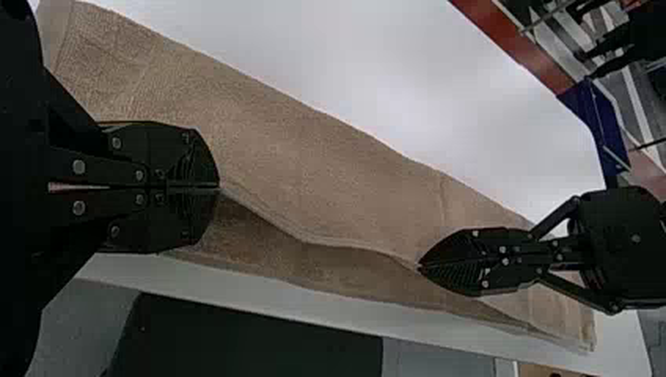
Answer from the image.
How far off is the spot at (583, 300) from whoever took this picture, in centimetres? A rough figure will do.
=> around 26 cm
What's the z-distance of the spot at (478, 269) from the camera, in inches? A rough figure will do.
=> around 11 in
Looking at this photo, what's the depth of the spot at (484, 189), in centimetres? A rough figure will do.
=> around 51 cm
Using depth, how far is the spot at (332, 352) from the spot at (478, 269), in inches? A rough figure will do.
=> around 25 in
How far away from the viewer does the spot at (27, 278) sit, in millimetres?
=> around 82 mm
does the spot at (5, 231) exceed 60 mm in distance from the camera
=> yes
